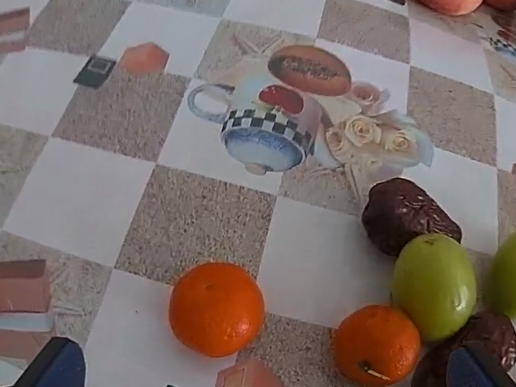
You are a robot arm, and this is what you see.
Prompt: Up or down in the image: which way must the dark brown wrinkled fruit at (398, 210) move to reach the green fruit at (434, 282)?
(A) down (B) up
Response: A

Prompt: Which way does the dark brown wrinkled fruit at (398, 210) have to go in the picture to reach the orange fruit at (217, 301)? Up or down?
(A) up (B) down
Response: B

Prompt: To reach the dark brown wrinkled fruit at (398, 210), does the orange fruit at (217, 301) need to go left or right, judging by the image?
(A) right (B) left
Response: A

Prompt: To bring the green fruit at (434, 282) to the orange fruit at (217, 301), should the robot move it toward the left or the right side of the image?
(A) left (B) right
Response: A

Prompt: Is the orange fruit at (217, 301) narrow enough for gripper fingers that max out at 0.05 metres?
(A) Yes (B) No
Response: A

